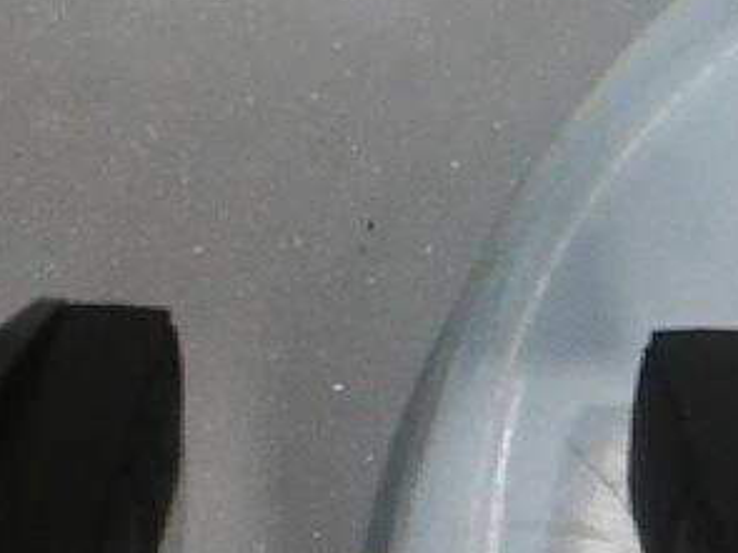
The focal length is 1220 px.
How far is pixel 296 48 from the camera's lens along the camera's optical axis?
5.19 inches

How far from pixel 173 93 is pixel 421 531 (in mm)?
55

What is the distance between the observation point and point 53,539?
0.275ft

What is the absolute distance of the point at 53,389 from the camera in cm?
10.1

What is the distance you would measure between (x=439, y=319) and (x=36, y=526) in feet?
0.20

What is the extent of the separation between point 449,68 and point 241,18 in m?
0.02

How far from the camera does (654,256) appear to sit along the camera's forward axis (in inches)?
5.46

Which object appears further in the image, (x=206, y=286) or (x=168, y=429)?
(x=206, y=286)

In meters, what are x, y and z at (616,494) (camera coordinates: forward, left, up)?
(0.142, -0.028, -0.024)

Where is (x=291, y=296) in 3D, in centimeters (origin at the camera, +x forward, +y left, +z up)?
(13.6, 0.8, -0.2)

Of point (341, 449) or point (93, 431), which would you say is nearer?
point (93, 431)

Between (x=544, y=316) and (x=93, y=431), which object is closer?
(x=93, y=431)

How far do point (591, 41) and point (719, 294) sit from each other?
0.03 m

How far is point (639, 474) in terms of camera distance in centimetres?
11.4

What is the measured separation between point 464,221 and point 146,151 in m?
0.04

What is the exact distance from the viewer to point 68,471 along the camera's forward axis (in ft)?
0.30

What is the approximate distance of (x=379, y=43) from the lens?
133 mm

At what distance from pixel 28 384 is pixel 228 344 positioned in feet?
0.12

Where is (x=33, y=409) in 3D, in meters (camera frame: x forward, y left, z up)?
(0.098, 0.026, -0.010)

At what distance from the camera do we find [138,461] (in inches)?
3.82

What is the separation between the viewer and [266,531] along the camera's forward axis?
139 millimetres
